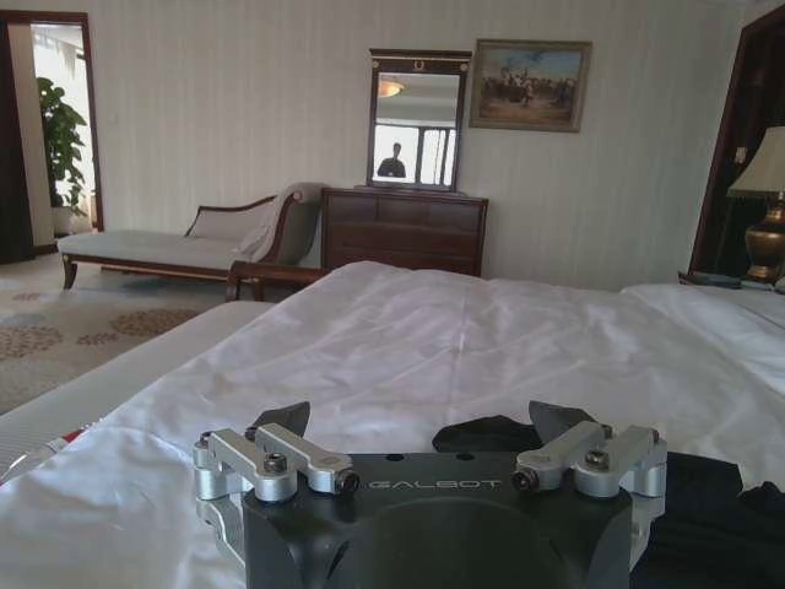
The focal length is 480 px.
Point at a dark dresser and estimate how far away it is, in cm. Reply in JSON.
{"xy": [404, 228], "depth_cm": 336.4}
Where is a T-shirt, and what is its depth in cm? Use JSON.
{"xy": [712, 517], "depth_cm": 51.3}
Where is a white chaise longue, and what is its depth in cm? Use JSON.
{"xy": [185, 239], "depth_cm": 379.3}
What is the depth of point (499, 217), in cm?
372.9
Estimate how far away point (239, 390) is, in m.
0.739
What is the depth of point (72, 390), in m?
1.109
